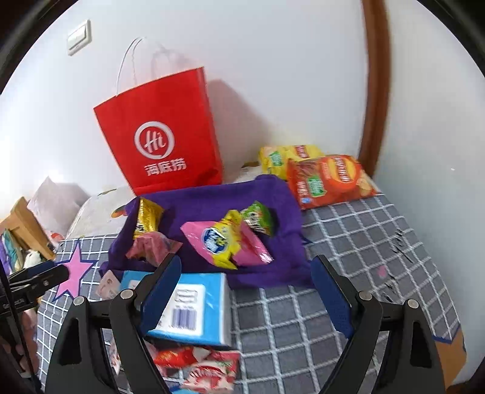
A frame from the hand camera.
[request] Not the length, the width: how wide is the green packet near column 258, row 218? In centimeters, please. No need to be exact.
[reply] Approximately 4 centimeters
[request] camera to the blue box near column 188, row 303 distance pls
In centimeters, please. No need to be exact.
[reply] Approximately 19 centimeters
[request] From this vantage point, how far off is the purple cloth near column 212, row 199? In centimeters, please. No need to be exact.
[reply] Approximately 38 centimeters
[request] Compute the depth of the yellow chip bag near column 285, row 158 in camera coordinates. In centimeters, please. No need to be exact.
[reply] Approximately 41 centimeters
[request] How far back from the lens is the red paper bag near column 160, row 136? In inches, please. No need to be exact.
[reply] Approximately 12 inches
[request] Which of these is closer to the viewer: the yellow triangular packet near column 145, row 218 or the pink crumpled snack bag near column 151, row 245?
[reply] The pink crumpled snack bag
